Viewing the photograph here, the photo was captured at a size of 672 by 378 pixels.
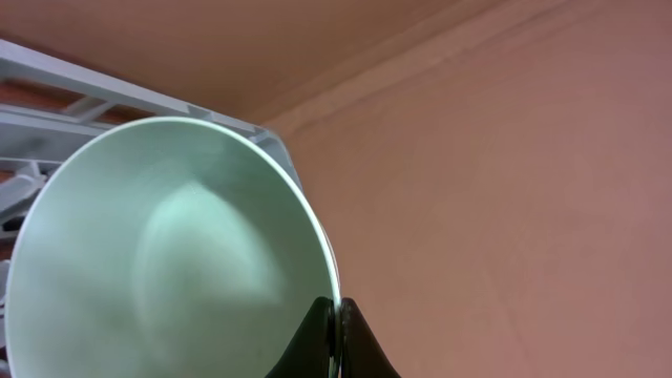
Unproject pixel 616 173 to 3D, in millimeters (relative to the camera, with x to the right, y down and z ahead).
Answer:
(275, -14, 326)

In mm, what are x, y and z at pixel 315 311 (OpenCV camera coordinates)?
(-4, 29, 81)

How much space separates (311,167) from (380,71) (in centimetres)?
14.3

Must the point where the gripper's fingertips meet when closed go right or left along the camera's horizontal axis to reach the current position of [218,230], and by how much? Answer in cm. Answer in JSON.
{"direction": "left", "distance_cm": 4.8}

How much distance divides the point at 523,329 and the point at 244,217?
33.2cm

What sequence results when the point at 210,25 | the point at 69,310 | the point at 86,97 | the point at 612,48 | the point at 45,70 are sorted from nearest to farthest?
the point at 69,310 → the point at 45,70 → the point at 86,97 → the point at 210,25 → the point at 612,48

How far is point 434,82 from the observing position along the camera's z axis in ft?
1.28

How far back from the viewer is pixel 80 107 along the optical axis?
19.2cm

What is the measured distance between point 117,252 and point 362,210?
29.2 cm

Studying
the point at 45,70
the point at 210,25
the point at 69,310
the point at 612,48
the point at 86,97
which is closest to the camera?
the point at 69,310

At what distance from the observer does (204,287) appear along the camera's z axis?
0.478ft

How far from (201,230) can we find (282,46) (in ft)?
0.79

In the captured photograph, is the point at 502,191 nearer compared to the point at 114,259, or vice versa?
the point at 114,259

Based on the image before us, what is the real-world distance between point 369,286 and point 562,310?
0.637 ft

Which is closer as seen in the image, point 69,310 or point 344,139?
point 69,310

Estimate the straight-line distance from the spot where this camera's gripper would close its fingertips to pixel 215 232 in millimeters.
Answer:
71

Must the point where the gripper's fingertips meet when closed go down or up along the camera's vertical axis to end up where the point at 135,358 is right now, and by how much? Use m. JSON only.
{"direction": "down", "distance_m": 0.035}

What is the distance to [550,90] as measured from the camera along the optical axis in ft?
1.15

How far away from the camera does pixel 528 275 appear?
344mm

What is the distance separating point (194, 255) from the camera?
0.479 feet

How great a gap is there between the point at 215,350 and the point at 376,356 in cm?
10.8

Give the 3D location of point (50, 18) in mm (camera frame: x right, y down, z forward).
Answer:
(-177, -107, 212)

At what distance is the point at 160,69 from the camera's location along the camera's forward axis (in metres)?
0.30

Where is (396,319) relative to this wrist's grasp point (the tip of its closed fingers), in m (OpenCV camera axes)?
(0.072, 0.113, 0.287)

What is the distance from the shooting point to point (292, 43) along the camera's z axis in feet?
1.08

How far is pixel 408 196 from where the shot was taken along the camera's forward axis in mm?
389

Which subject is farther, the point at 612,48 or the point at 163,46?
the point at 612,48
